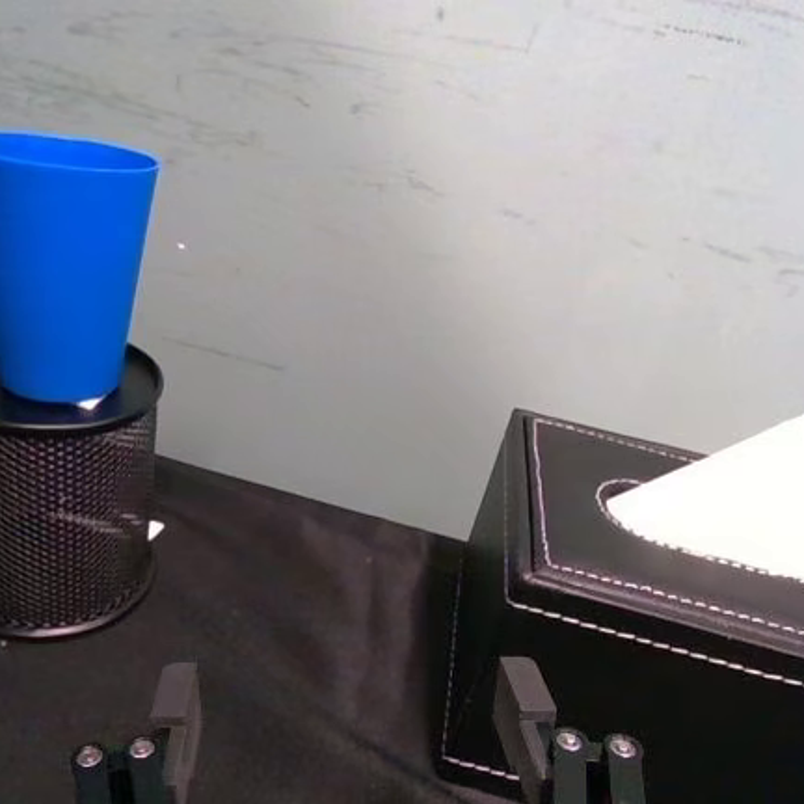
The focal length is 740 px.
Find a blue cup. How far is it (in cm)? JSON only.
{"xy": [58, 203], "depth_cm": 21.4}
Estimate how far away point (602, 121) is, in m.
0.511
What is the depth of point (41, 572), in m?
0.272
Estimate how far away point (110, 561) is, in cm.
28.7
